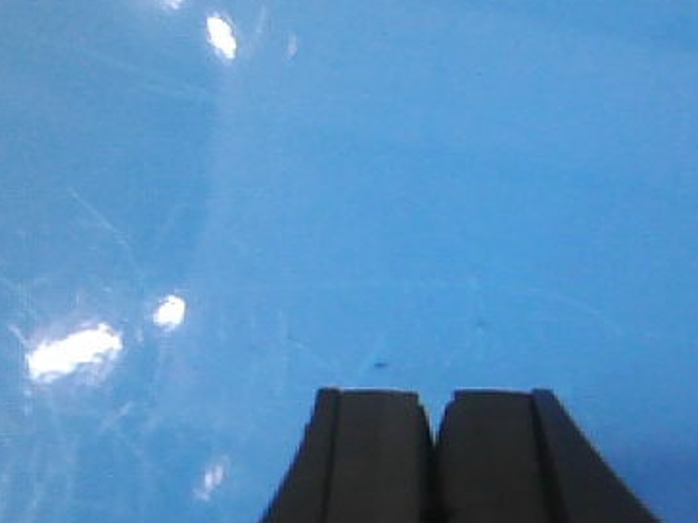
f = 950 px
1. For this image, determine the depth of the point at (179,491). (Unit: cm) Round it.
Around 21 centimeters.
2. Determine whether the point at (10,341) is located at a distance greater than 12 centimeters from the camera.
Yep.
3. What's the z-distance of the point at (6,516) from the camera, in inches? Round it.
Around 8 inches.
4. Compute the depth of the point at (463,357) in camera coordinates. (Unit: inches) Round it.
Around 7 inches.
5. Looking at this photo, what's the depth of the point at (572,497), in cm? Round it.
Around 9 centimeters.
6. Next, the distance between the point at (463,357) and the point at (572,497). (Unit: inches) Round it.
Around 4 inches.
